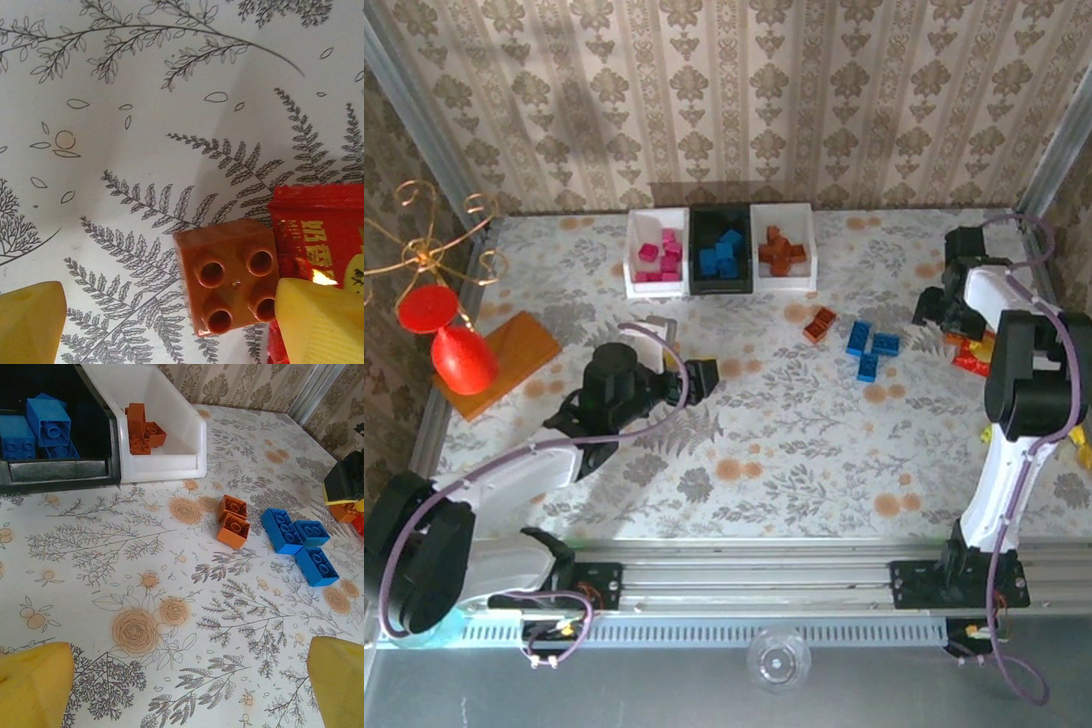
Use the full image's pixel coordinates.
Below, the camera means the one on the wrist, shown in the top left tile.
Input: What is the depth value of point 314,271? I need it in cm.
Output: 9.6
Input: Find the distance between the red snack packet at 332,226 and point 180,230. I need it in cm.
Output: 5.3
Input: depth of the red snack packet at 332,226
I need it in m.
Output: 0.099
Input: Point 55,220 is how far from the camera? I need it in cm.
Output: 11.3
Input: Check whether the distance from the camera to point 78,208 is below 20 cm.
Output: Yes
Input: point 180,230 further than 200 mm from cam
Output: No
